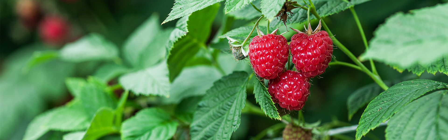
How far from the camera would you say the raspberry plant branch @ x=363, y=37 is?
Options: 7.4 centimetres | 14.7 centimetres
14.7 centimetres

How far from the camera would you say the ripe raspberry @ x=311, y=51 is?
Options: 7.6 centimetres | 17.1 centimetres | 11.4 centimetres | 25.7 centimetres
11.4 centimetres

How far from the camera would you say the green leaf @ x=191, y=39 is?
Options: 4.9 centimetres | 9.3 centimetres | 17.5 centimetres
17.5 centimetres

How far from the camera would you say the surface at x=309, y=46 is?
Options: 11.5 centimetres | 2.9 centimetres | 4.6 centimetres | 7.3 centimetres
11.5 centimetres

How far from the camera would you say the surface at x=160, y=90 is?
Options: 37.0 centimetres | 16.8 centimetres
16.8 centimetres

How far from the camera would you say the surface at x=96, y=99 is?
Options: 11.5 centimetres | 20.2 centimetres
20.2 centimetres

